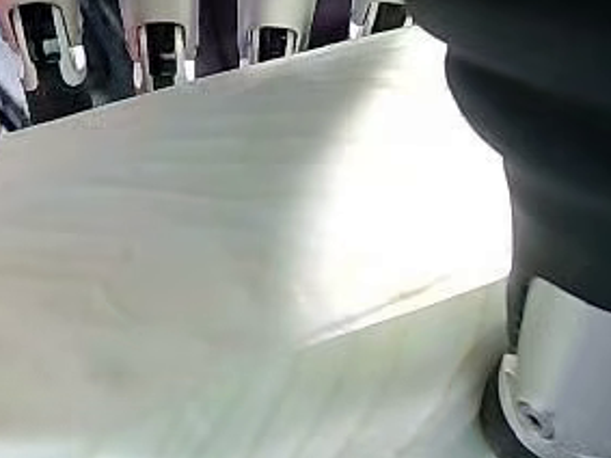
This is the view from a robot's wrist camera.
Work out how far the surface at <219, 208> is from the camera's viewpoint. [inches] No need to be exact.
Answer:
around 4 in
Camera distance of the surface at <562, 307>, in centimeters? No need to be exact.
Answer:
around 8 cm
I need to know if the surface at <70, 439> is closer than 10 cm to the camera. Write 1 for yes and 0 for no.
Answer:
1
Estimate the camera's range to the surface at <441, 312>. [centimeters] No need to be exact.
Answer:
around 10 cm
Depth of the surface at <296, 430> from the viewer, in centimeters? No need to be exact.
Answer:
around 10 cm
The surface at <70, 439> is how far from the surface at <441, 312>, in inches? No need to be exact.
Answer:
around 2 in
